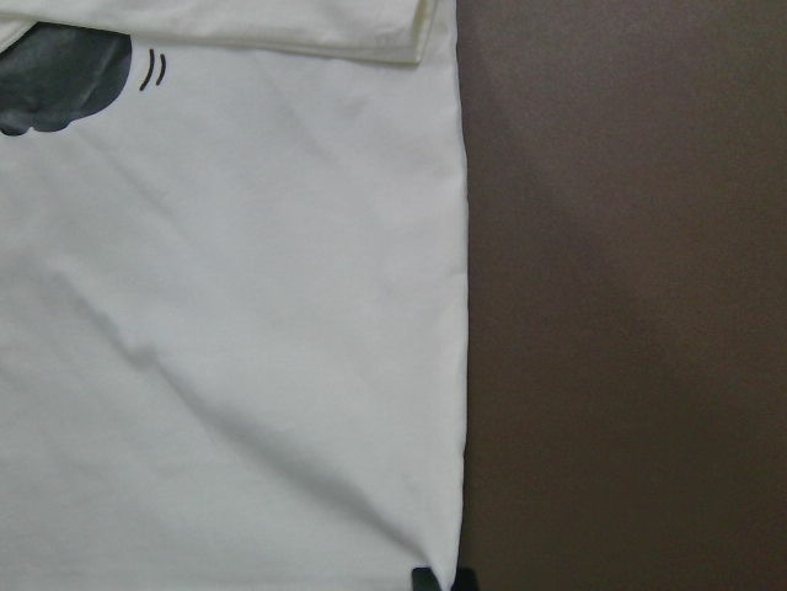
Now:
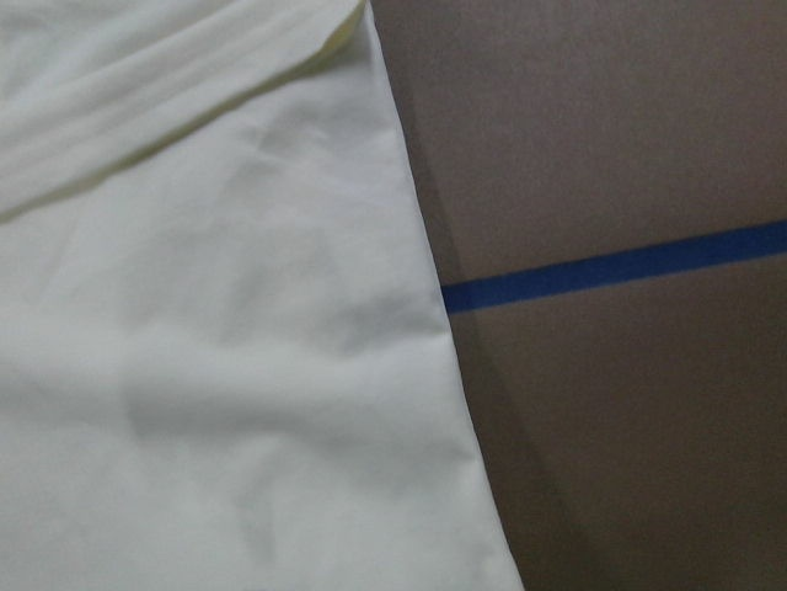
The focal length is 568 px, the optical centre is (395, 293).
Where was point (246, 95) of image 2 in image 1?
out of view
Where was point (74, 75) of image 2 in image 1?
out of view
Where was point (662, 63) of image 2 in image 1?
out of view
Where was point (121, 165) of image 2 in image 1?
out of view
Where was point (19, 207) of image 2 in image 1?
out of view
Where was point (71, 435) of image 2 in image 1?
out of view
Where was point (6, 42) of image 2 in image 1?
out of view
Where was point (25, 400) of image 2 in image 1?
out of view
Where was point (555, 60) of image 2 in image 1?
out of view
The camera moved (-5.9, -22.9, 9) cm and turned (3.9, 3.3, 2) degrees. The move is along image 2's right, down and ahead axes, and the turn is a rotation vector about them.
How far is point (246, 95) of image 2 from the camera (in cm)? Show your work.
Match in image 1: out of view, so can't triangulate
Depth ≈ 20.7 cm
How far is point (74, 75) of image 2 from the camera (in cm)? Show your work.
Match in image 1: out of view, so can't triangulate
Depth ≈ 22.2 cm
